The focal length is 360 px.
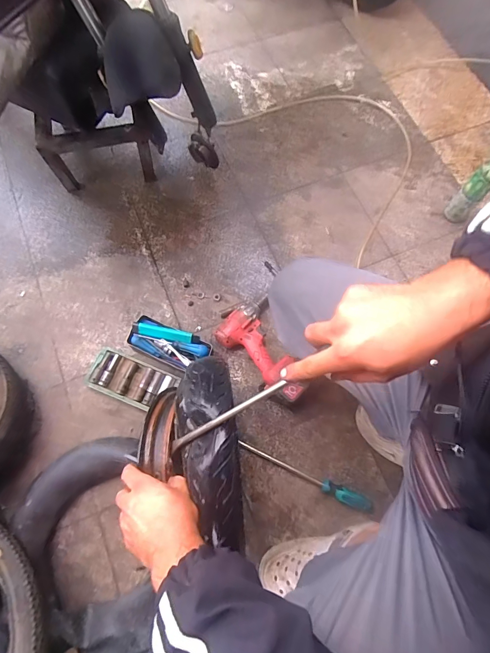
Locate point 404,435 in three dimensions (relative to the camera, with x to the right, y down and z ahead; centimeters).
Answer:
(24.5, 16.7, 54.6)

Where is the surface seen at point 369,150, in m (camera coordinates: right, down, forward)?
(0.378, -0.536, 1.079)

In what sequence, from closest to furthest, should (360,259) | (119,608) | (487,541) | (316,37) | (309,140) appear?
(487,541) → (119,608) → (360,259) → (309,140) → (316,37)

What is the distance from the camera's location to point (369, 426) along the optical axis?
2.547 feet

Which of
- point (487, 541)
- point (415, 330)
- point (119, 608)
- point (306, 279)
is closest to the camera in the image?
point (487, 541)

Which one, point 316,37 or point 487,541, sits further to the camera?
point 316,37

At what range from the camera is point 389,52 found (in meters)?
1.213

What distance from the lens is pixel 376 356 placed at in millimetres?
327

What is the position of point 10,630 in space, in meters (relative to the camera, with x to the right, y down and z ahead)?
(-0.402, 0.522, 0.610)

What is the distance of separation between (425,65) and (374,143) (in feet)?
1.367

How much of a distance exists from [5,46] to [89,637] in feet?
3.524

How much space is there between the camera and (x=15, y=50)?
624 millimetres

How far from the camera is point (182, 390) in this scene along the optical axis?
1.821 feet

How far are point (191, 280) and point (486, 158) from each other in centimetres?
98.2

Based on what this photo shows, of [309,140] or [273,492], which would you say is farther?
[309,140]

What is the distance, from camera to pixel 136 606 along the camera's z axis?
27.35 inches

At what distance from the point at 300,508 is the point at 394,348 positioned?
0.589 metres

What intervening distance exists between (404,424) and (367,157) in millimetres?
847

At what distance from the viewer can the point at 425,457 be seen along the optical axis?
42.1cm

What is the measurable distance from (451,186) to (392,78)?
0.447m

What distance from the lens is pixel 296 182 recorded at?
3.376 feet

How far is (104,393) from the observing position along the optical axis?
0.815m

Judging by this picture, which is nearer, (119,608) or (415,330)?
(415,330)
